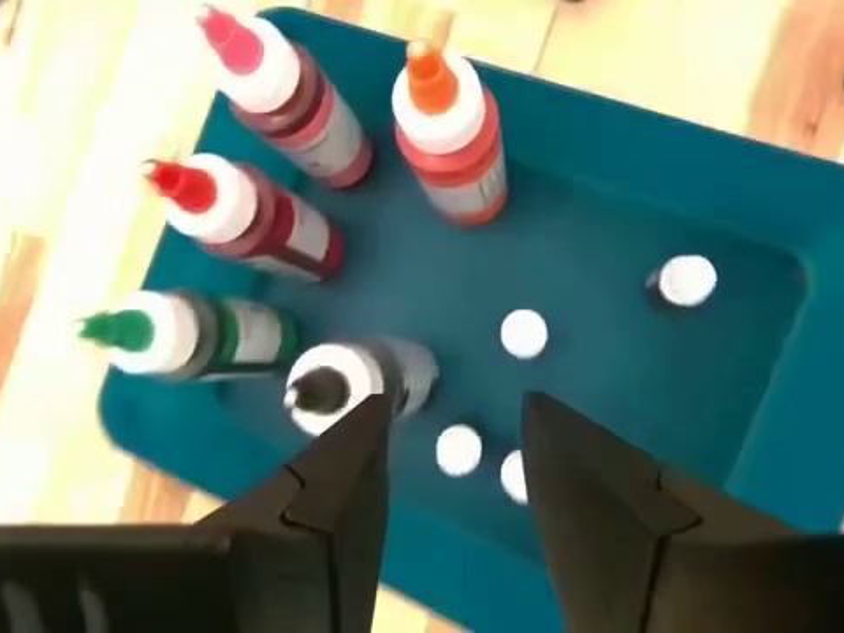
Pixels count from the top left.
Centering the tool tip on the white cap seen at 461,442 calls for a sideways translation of 0.4 in to the right.
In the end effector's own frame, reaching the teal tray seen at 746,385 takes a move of 5.1 in to the right, 2.0 in down and 4.6 in forward.
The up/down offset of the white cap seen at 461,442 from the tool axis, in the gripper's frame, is 2.5 in down.
